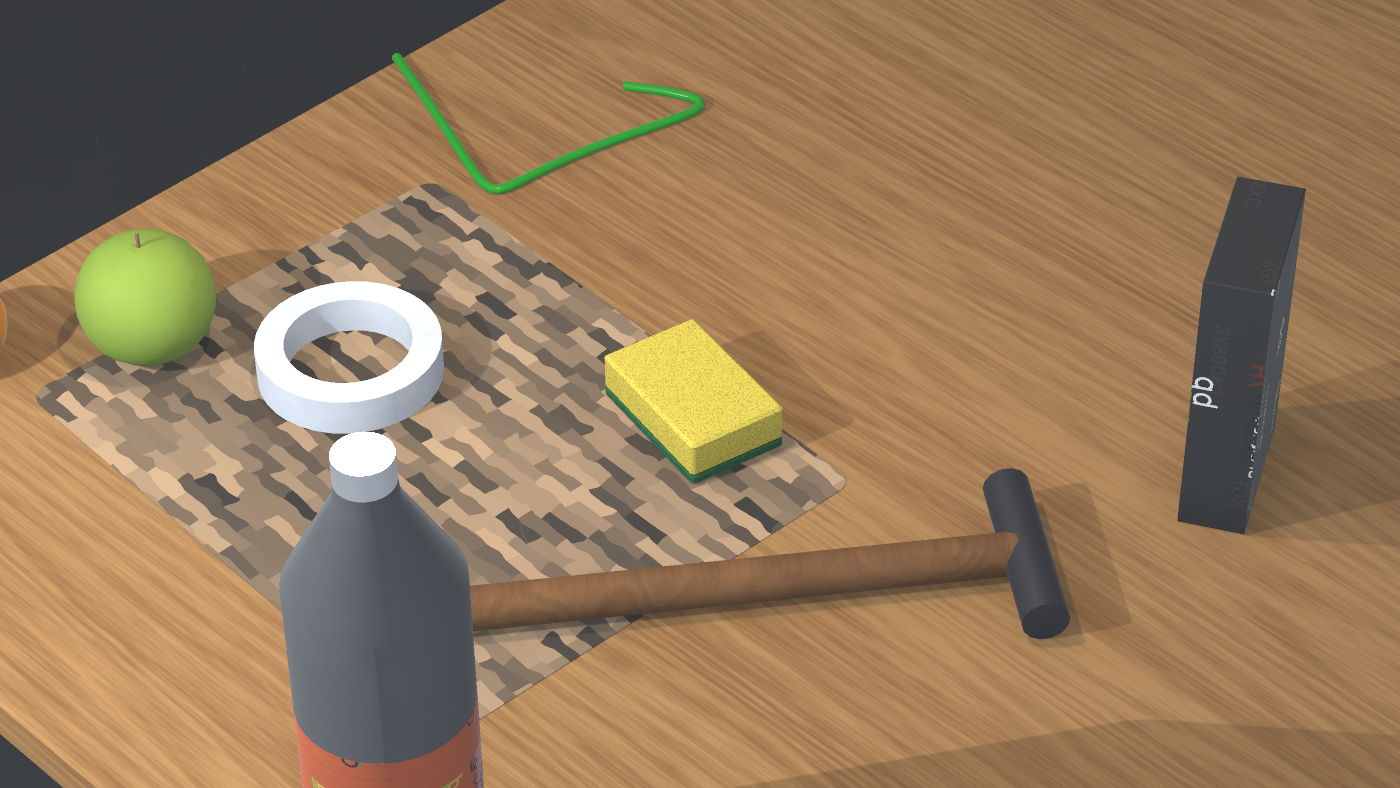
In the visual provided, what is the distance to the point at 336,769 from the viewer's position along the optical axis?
1700 mm

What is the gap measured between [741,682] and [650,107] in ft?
1.711

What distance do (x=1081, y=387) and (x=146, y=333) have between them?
0.548 meters

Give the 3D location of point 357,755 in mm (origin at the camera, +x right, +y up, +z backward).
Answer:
(-160, -169, -1688)

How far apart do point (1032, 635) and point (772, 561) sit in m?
0.147

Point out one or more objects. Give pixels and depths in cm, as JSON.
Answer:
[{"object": "sponge", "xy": [693, 401], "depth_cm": 207.0}, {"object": "hammer", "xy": [808, 574], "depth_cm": 197.4}]

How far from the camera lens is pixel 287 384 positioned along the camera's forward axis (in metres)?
2.093

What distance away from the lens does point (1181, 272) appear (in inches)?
86.73

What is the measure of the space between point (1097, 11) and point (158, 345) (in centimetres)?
69.6

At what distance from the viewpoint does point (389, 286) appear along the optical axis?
7.087 feet

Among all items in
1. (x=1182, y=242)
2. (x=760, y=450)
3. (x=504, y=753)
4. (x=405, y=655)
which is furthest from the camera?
(x=1182, y=242)

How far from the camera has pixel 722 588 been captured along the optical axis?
196.9 centimetres

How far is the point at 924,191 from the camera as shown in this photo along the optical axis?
226.5cm

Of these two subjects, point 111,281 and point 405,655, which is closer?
point 405,655

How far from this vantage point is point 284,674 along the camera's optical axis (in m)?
1.951

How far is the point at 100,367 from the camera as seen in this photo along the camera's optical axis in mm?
2143

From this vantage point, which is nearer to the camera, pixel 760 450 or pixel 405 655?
pixel 405 655

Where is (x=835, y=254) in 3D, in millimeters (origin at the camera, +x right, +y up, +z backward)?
(83, 86, -2219)
